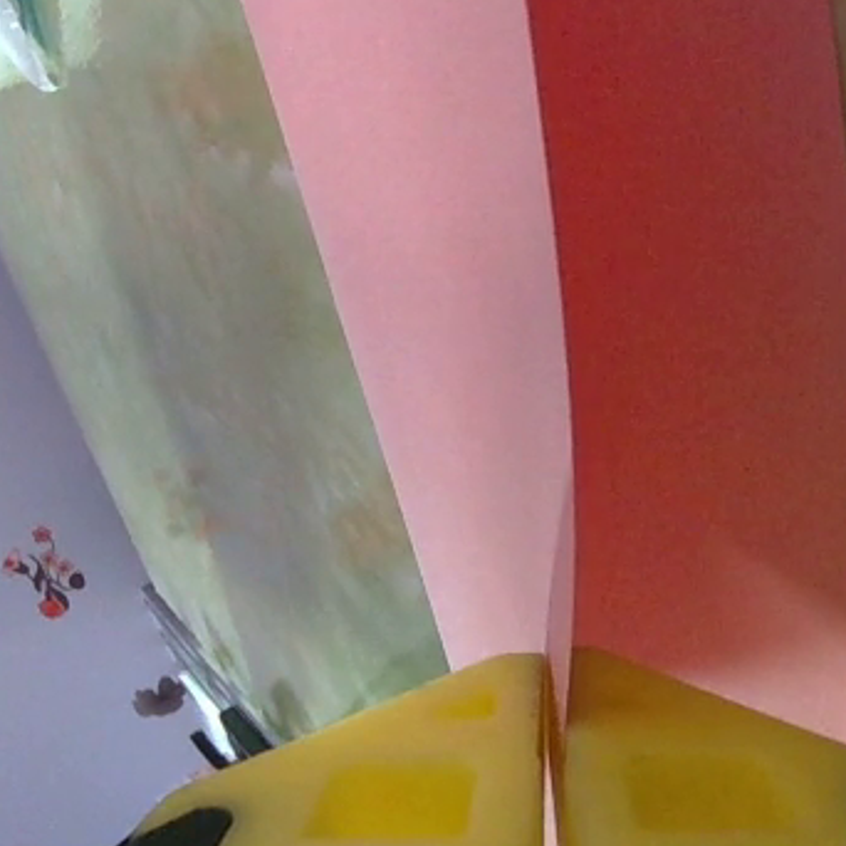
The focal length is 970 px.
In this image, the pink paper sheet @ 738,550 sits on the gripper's right.
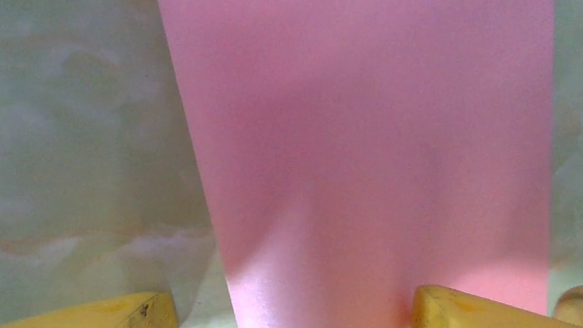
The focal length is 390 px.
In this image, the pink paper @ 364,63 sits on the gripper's right.
